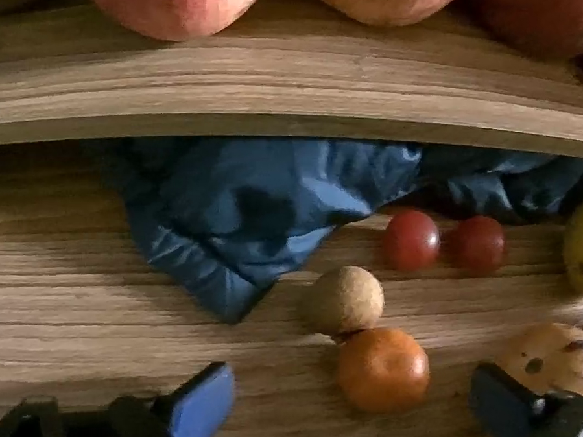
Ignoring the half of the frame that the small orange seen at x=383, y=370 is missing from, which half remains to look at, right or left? Right.
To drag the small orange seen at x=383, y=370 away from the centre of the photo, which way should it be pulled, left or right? Right.
